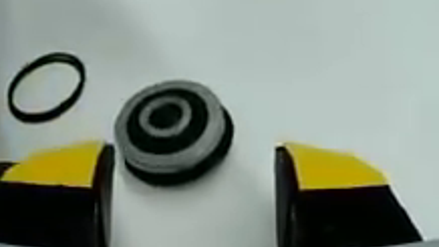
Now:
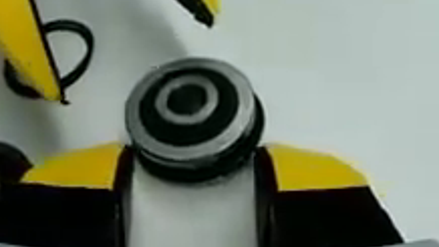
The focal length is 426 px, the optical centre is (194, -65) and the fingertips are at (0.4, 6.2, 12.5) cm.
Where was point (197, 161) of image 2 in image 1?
[175, 167]
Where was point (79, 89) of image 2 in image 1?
[73, 113]
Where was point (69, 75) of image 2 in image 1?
[64, 102]
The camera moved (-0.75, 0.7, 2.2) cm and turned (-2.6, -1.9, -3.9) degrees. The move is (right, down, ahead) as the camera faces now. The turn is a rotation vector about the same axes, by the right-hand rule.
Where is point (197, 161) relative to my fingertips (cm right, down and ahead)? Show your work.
In image 1: (175, 167)
Lens distortion: too large to triangulate
Estimated depth ≈ 10.9 cm
Right of the camera ≈ 0.1 cm
Down from the camera ≈ 6.4 cm
From the fingertips = (right, down, depth) - fingertips = (0.1, 6.4, 10.9) - (0.4, 6.2, 12.5) = (-0.3, 0.2, -1.6) cm
Between the fingers? yes
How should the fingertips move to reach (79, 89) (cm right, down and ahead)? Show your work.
In image 1: (73, 113)
Lens distortion: too large to triangulate
Estimated depth ≈ 15.8 cm
Right of the camera ≈ -4.6 cm
Down from the camera ≈ 6.1 cm
From the fingertips = (right, down, depth) - fingertips = (-4.6, 6.1, 15.8) - (0.4, 6.2, 12.5) = (-5.0, -0.1, 3.3) cm
Between the fingers? no
